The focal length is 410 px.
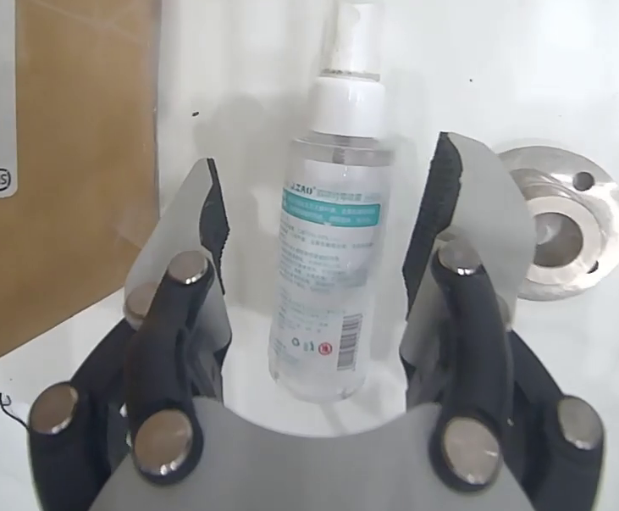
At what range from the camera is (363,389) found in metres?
0.194

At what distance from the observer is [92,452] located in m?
0.071

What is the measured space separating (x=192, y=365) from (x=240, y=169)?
0.384 ft

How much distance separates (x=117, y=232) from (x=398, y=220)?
116 millimetres

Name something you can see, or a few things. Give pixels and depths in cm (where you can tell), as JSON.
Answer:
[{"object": "small clear spray bottle", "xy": [328, 236]}, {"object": "round metal fitting", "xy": [561, 230], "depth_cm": 12.6}]

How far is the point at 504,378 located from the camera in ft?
0.225

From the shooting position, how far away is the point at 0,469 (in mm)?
1468

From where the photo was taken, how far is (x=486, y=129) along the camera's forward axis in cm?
14.0

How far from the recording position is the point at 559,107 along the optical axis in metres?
0.129

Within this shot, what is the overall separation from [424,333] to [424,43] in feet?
0.351

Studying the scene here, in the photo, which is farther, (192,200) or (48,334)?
(48,334)

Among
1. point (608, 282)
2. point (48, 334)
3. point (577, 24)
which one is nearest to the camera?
point (577, 24)

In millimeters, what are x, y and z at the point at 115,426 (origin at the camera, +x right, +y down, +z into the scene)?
(-33, 29, 76)

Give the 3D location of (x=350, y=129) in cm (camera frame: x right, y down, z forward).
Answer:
(1.2, -3.8, 12.2)

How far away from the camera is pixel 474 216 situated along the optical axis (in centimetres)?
8.8

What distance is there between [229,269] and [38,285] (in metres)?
0.077

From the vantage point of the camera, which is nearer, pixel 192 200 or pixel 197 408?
pixel 197 408

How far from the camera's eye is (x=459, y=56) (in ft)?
0.439
